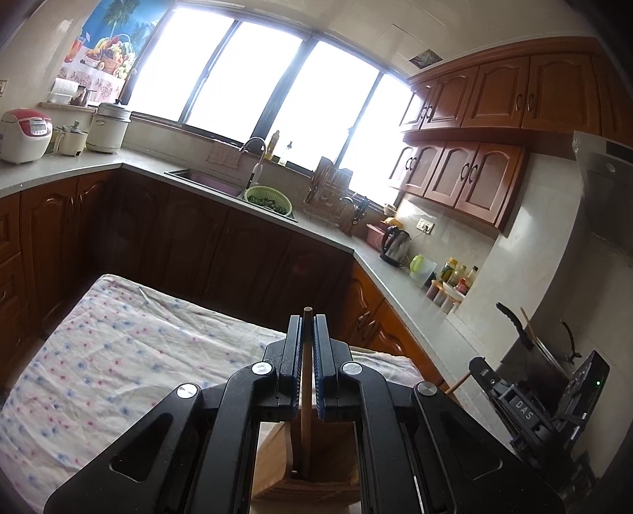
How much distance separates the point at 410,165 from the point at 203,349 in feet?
5.574

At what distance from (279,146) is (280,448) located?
1.802m

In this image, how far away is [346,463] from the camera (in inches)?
6.59

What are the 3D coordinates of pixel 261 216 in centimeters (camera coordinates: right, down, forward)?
(-21.9, -22.3, 122.6)

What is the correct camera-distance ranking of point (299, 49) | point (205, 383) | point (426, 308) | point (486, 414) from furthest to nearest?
point (299, 49) > point (426, 308) > point (486, 414) > point (205, 383)

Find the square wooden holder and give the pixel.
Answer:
(305,480)

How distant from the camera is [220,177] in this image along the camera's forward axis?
161.2cm

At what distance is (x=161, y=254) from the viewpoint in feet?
4.030

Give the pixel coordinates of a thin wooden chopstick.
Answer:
(304,415)

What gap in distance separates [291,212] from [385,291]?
0.816 metres

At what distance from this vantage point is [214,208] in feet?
3.860

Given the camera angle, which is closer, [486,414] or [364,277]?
[486,414]

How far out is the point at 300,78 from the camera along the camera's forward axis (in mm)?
1595

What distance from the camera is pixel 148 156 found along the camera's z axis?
1397mm

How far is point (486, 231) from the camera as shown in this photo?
0.988 metres

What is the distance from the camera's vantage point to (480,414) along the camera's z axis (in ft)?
1.253

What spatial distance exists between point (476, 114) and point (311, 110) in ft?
4.197

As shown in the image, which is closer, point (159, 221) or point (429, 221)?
point (159, 221)

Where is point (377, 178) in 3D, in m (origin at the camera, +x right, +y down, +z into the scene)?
(0.634, -0.703, 1.985)
